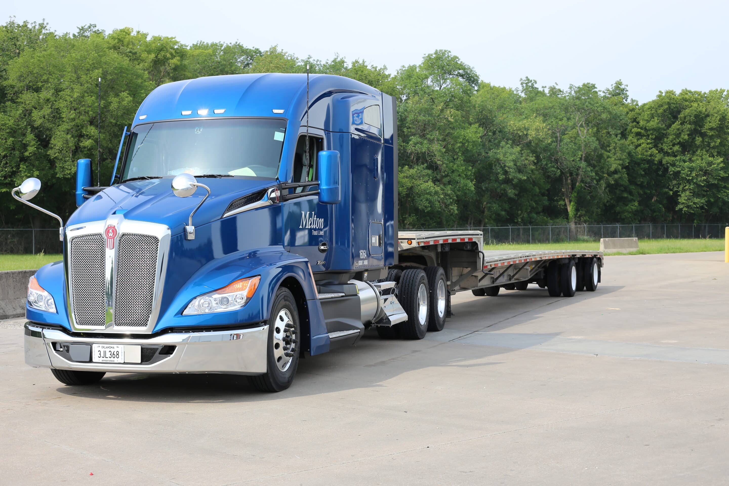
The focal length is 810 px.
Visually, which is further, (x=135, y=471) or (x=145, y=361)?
(x=145, y=361)

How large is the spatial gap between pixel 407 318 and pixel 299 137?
369cm

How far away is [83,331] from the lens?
24.7 feet

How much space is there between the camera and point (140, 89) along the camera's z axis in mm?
53656

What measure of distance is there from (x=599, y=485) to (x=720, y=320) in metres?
10.7

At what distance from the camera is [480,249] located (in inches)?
575

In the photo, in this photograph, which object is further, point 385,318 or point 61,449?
point 385,318

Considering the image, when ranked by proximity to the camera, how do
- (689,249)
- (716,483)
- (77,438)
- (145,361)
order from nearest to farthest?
(716,483), (77,438), (145,361), (689,249)

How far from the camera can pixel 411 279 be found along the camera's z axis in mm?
12211

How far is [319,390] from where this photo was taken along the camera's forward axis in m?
8.23

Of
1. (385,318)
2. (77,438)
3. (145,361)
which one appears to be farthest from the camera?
(385,318)

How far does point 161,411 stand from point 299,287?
6.47 feet

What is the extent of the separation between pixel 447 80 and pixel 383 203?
59.9 meters

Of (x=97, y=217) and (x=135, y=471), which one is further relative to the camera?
(x=97, y=217)

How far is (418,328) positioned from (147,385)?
15.6 ft

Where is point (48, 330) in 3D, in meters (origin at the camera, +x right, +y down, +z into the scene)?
(-2.98, 0.82, 7.69)

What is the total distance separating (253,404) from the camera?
7559mm

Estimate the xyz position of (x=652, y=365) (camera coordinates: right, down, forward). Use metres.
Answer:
(3.45, 1.47, 9.76)

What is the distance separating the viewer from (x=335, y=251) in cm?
991

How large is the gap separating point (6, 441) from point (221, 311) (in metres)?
2.07

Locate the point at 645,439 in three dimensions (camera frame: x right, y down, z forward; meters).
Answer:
(2.12, 1.48, 6.15)

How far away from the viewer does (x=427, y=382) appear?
8.62m

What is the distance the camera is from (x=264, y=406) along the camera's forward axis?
744 centimetres
